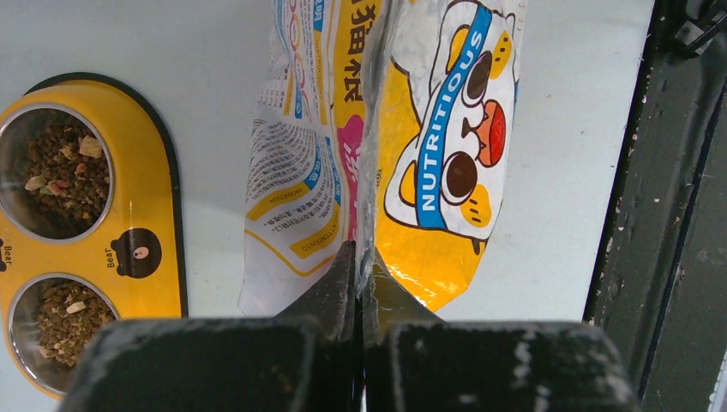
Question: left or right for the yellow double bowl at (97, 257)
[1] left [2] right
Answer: 1

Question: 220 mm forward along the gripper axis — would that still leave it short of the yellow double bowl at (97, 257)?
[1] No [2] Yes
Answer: 1

